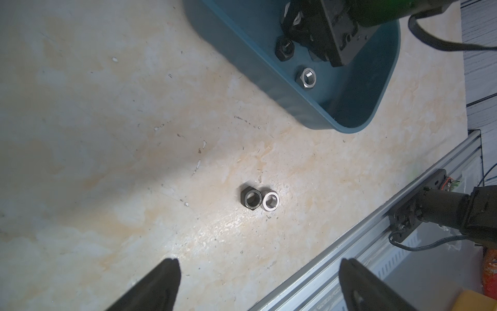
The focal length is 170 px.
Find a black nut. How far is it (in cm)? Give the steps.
Pixel: (285, 47)
Endpoints: (275, 48), (294, 48)
Size in pixels = 294 - 275 = 19 px
Actual size ≈ 2.4 cm
Distance = focal length × actual size / size in pixels = 170 × 2.4 / 19 = 21.5 cm
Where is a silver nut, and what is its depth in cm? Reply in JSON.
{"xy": [306, 79], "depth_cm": 23.3}
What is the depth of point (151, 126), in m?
0.172
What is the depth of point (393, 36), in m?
0.213
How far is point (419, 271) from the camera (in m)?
0.400
